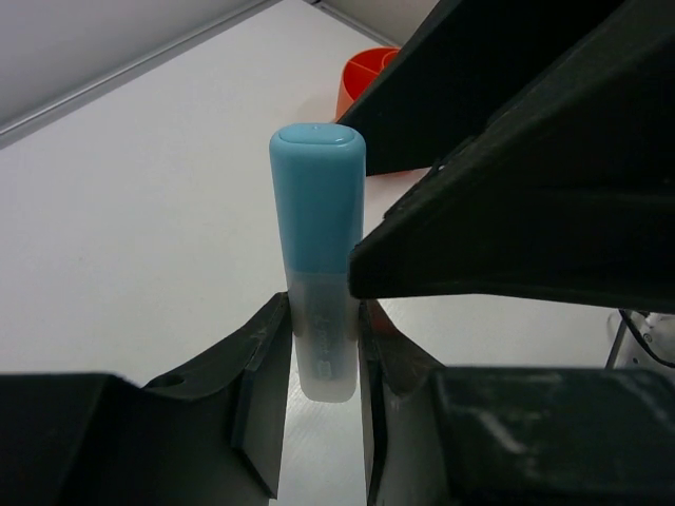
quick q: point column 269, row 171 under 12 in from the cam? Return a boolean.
false
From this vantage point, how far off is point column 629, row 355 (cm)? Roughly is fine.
46 cm
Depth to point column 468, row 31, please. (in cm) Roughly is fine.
11 cm
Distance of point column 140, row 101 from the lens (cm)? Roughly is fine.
54 cm
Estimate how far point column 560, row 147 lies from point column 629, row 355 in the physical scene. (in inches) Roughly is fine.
20 in
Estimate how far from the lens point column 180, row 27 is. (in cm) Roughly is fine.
65 cm
